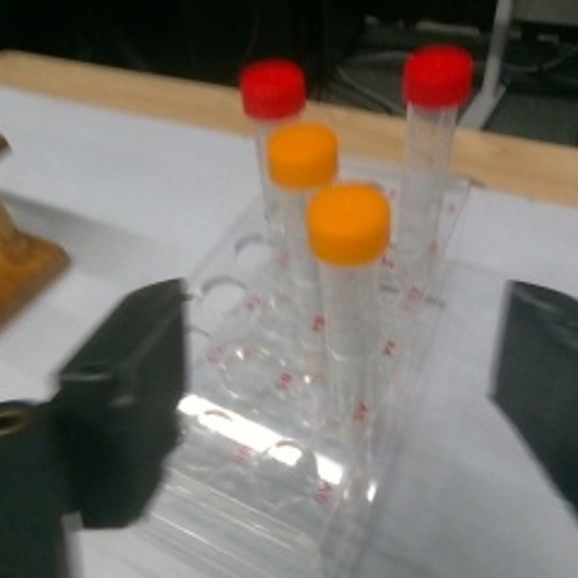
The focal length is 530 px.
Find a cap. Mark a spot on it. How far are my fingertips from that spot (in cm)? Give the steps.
Where the fingertips would meet: at (332, 319), depth ≈ 11.2 cm
Cap: at (350, 208), depth ≈ 12.6 cm
Ahead = object depth − fingertip depth = 12.6 − 11.2 = 1.4 cm
Right of the fingertips ≈ 0.6 cm
Down from the fingertips ≈ -2.6 cm
Distance = √(ahead² + right² + down²) = √(1.4² + 0.6² + (-2.6)²) = 3.0 cm
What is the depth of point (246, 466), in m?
0.139
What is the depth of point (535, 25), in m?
1.786
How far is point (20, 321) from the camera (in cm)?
27.8
